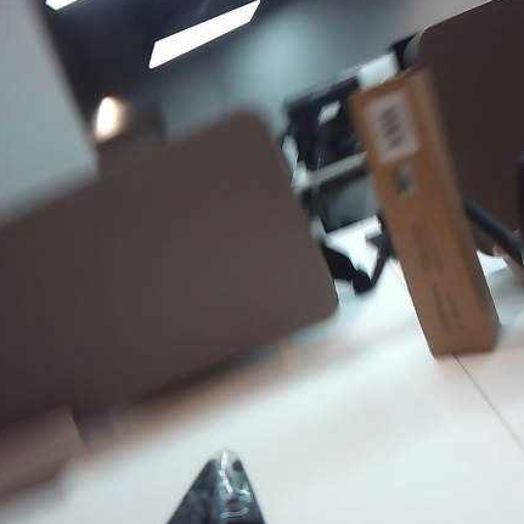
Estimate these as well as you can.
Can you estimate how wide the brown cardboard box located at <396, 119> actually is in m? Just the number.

0.08

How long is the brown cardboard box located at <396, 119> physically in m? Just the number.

0.29

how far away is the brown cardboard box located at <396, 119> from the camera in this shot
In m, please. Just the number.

0.55

